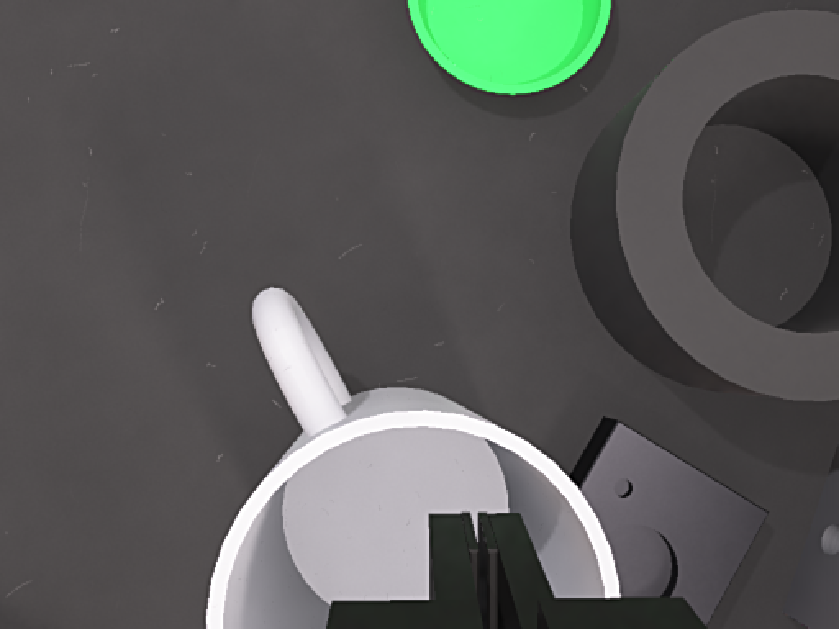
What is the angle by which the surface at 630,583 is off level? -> roughly 0°
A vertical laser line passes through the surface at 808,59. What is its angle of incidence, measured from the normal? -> roughly 0°
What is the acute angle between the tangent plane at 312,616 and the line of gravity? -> roughly 0°
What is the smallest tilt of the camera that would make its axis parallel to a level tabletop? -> roughly 85°
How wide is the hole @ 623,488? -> roughly 0.6cm
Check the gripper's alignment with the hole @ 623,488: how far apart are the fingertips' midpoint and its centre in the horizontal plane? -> roughly 6.6cm
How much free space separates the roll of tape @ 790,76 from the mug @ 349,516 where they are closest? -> roughly 5.4cm
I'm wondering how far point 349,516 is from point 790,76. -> roughly 19.2cm
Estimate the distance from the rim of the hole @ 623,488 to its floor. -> roughly 0.4cm
